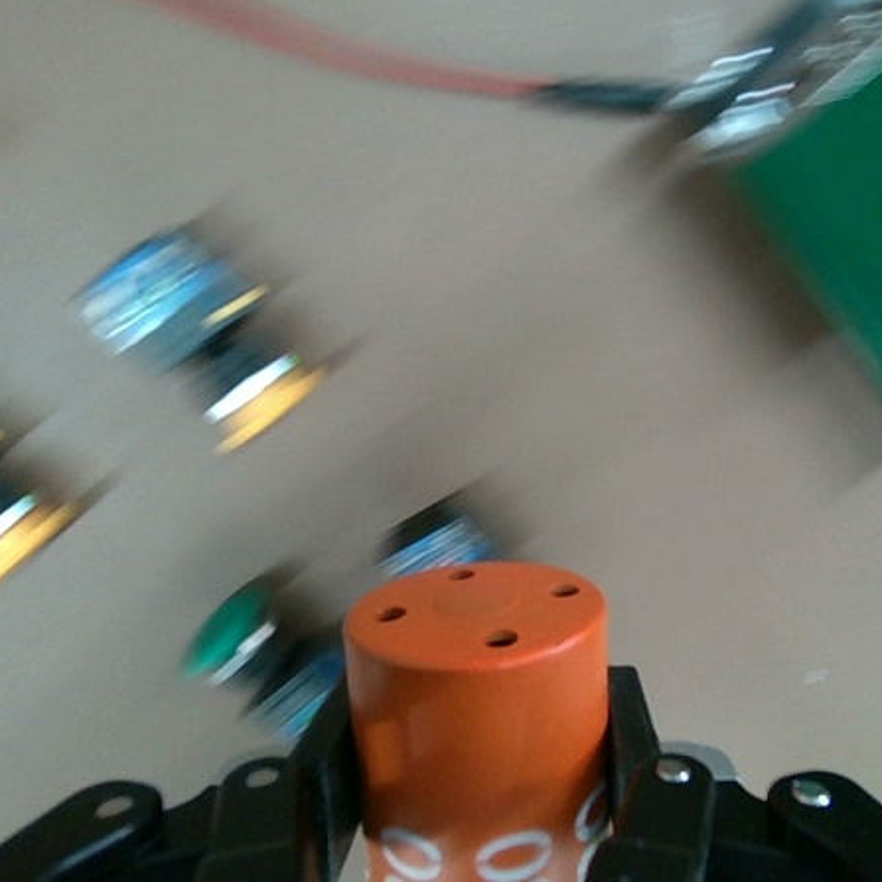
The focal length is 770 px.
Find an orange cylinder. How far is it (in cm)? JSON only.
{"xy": [478, 663], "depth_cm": 11.2}
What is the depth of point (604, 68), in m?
0.284
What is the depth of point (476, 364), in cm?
31.9
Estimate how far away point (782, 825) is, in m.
0.105
